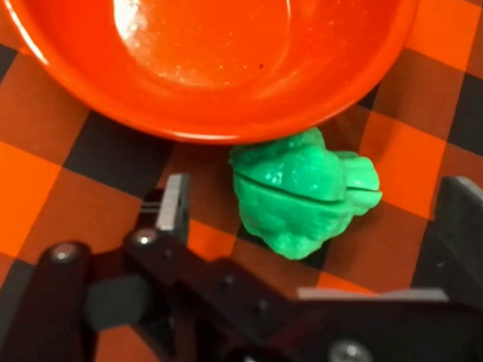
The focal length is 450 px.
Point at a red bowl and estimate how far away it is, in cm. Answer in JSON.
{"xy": [218, 26], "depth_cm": 22.0}
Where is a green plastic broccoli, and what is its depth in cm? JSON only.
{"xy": [306, 187], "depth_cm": 15.7}
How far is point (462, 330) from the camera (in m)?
0.088
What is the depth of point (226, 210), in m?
0.201
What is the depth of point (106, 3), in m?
0.213
